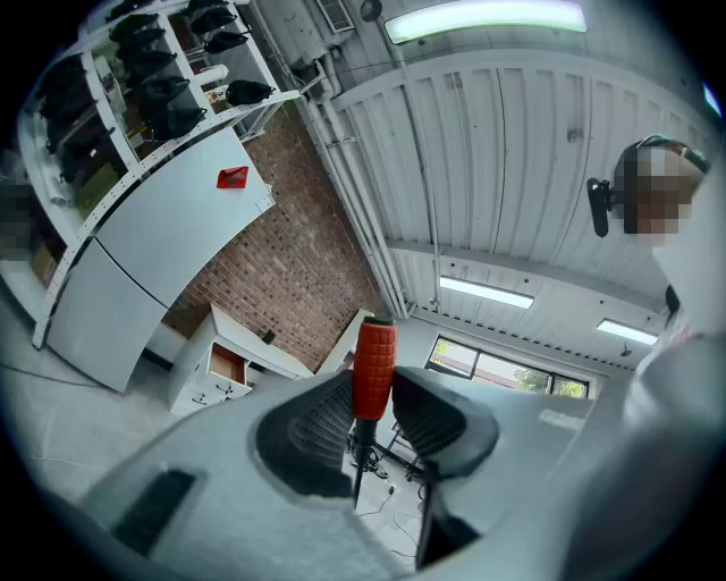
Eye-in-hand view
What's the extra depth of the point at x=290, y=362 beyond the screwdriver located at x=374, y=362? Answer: Estimated 1.51 m.
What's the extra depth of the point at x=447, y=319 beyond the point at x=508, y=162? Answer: Estimated 2.38 m.
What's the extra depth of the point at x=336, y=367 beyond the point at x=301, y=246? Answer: Estimated 0.52 m.
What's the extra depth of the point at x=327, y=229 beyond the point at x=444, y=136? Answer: Estimated 0.82 m.
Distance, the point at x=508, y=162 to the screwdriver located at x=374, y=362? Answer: 1.93 m
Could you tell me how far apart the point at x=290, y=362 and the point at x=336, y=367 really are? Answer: My estimate is 0.86 m.
